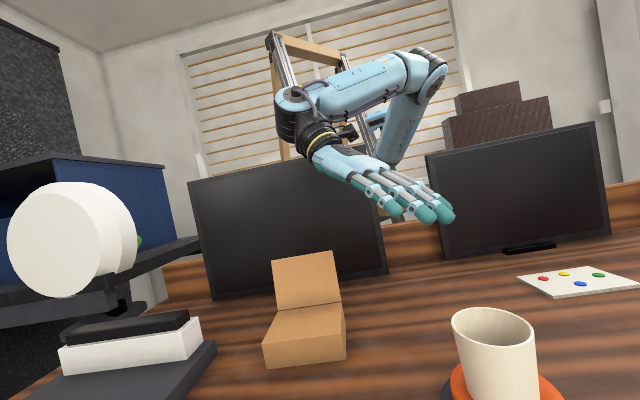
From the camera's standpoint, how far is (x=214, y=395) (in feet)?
1.17

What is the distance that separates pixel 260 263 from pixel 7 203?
1353mm

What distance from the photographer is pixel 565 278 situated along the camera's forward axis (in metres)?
0.46

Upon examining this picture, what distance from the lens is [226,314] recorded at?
62.1 centimetres

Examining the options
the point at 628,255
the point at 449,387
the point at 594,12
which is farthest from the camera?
the point at 594,12

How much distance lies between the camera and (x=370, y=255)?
658 mm

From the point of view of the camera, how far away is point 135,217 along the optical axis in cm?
101.8

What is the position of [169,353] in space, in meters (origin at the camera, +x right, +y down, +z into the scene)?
(-0.254, 0.259, 0.407)

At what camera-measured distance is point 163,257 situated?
0.83 m

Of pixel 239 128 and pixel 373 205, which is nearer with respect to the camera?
pixel 373 205

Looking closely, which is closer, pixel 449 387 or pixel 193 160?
pixel 449 387

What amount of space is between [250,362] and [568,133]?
90.7 centimetres

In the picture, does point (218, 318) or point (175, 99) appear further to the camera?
point (175, 99)

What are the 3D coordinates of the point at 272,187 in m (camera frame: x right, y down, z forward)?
(-0.133, -0.035, 0.673)

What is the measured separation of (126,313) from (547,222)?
47.82 inches

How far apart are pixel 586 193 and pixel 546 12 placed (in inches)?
82.61

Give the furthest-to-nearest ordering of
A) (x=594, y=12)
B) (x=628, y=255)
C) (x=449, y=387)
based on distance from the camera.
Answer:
(x=594, y=12) → (x=628, y=255) → (x=449, y=387)

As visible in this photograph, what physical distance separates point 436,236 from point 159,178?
1256mm

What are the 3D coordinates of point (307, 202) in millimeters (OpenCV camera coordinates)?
(-35, 7, 666)

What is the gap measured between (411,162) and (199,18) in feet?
6.95

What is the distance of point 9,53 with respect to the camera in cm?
127.3

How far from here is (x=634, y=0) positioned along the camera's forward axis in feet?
4.84

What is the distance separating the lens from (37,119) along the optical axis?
4.393 feet
